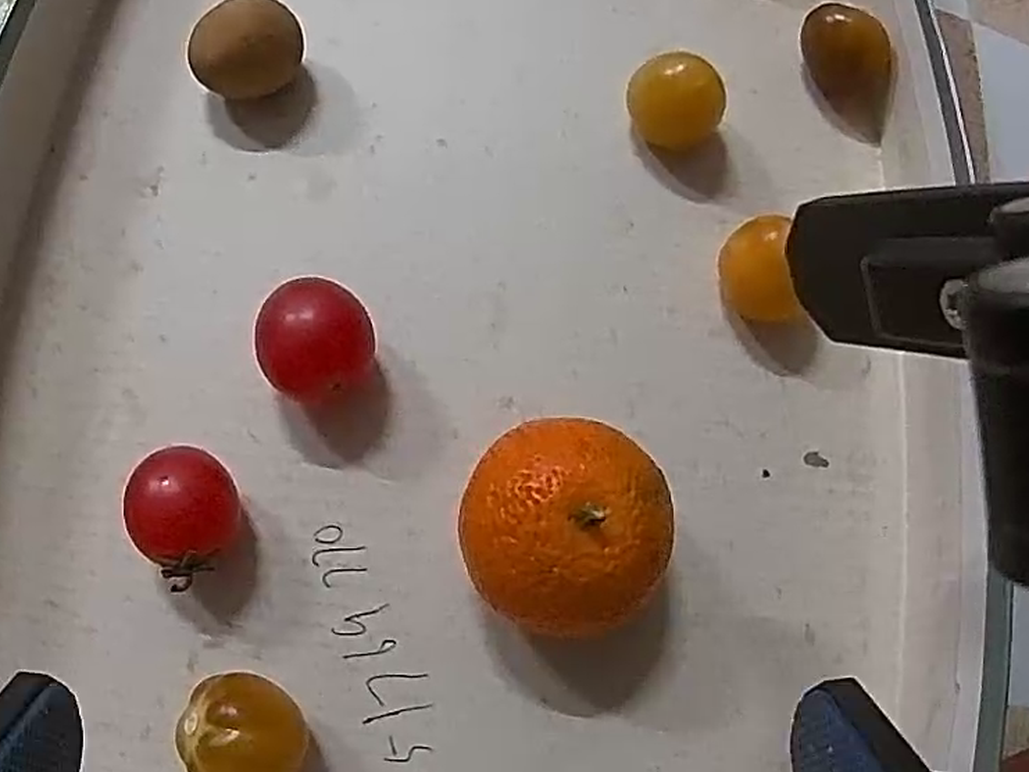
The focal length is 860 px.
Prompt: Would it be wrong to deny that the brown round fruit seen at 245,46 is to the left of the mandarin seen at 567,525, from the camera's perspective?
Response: yes

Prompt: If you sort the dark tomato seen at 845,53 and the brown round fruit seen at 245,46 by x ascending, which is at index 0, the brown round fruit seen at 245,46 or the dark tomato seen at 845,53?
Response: the brown round fruit

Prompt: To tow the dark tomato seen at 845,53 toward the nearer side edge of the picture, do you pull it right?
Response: yes

